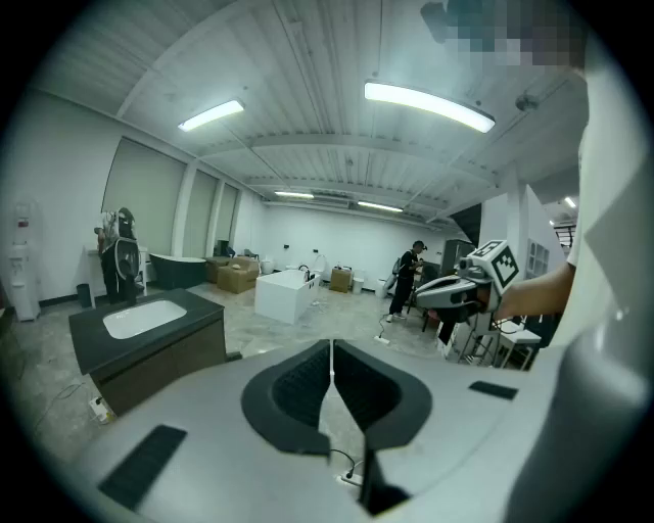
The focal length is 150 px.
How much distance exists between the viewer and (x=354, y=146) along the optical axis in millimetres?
1900

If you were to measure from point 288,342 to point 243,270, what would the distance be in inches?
82.95

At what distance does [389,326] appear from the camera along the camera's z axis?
270.1cm

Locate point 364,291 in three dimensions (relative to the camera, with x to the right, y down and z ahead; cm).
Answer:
(119.8, 102.5, 518.5)

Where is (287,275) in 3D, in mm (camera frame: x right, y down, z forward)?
(-820, 264, 2969)

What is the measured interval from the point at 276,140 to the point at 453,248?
430.2 cm

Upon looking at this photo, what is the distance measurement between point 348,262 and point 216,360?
15.445 ft

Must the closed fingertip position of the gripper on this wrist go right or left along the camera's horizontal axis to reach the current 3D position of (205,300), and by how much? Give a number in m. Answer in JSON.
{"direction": "left", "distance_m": 0.822}

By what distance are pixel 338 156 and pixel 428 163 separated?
63.14 inches

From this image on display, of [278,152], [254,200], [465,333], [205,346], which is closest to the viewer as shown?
[205,346]

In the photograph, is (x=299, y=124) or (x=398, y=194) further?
(x=398, y=194)

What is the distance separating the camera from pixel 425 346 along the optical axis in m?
2.051

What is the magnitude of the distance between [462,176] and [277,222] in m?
5.542

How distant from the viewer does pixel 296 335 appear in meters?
1.986

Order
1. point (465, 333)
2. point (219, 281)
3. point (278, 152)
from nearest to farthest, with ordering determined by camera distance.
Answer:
point (465, 333), point (278, 152), point (219, 281)

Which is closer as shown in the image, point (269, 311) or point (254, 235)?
point (269, 311)

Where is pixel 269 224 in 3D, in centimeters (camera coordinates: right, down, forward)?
(-228.8, -143.9, 557.4)

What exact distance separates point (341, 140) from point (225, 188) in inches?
145.34

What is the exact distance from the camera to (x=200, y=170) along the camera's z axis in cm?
269.3

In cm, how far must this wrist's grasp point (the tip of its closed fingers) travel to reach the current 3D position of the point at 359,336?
244.3

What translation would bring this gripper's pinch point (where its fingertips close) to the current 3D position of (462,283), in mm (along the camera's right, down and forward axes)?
(227, -15, 112)

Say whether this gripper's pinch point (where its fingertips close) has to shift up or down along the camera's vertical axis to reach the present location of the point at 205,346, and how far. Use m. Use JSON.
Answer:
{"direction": "down", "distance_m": 0.454}

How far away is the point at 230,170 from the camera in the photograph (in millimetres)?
3332

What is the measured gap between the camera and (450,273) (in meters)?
2.961

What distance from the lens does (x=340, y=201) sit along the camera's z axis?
4588mm

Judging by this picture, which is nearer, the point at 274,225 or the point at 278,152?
the point at 278,152

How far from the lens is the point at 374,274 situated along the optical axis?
5112mm
